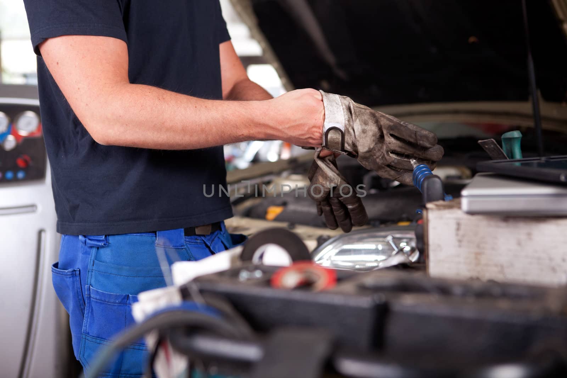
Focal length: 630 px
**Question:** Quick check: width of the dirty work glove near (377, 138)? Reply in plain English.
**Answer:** In reality, the dirty work glove near (377, 138) is 9.9 cm wide.

